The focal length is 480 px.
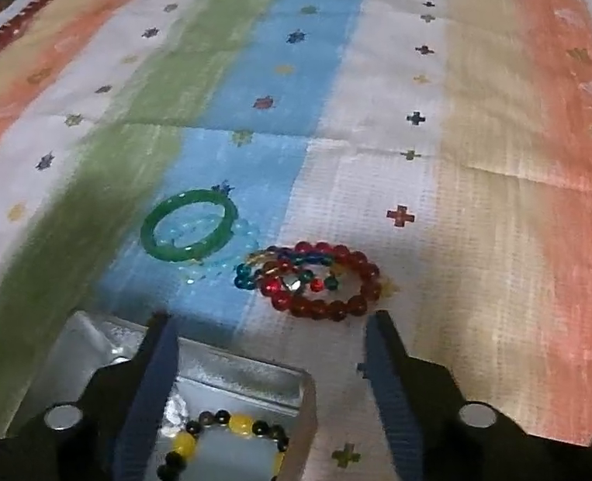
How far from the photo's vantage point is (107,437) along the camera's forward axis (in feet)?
0.22

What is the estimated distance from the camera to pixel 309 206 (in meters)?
0.35

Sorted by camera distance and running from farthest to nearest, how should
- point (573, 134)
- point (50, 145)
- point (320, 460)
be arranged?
1. point (50, 145)
2. point (573, 134)
3. point (320, 460)

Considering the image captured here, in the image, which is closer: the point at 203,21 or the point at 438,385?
the point at 438,385

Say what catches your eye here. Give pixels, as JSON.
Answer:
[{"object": "black-and-yellow bracelet", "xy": [221, 468]}, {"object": "red bead bracelet", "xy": [323, 284]}]

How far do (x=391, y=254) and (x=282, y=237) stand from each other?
0.08 metres

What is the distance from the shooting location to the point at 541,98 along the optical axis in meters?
0.41

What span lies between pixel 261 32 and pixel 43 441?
0.52 meters

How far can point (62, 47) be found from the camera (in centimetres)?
55.0

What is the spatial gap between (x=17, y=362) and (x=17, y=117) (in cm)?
31.2

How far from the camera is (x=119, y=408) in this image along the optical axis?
75mm

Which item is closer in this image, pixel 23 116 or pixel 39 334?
pixel 39 334

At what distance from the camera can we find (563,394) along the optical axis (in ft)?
0.83

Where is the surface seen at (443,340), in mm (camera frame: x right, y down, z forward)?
(92, 63, 284)

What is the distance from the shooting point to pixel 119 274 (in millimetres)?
336

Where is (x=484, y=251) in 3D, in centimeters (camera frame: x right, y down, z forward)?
(13.2, 0.9, 31.6)

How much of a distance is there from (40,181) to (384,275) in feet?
1.05

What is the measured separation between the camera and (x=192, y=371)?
26.5cm
